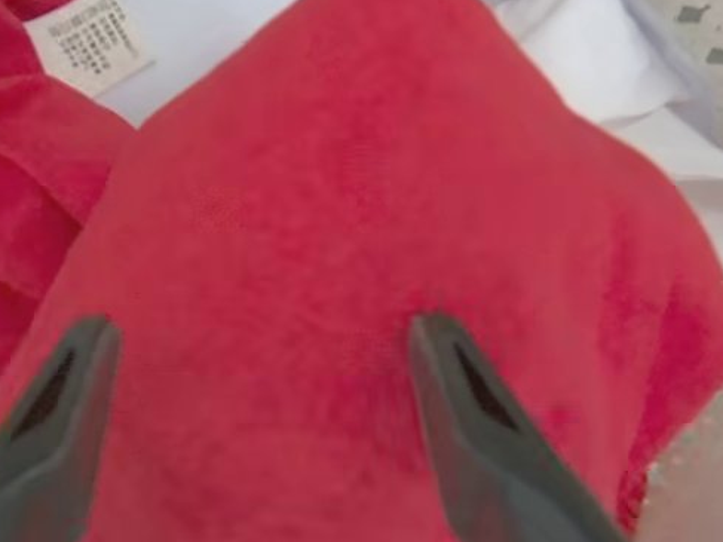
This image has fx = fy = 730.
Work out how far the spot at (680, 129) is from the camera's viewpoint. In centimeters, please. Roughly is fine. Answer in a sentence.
The camera sees the spot at (680, 129) at a depth of 19cm.
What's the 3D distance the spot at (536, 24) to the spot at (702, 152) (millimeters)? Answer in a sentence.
Measured in 3D, the distance from the spot at (536, 24) to the spot at (702, 152) is 51mm.
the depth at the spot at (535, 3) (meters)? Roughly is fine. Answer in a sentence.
The spot at (535, 3) has a depth from the camera of 0.19m.
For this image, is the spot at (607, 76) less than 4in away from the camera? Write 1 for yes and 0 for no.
0
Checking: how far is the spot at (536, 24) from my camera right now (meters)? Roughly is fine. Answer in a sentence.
The z-distance from the camera to the spot at (536, 24) is 0.19m.
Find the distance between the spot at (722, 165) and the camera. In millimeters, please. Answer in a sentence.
From where the picture was taken, the spot at (722, 165) is about 188mm away.
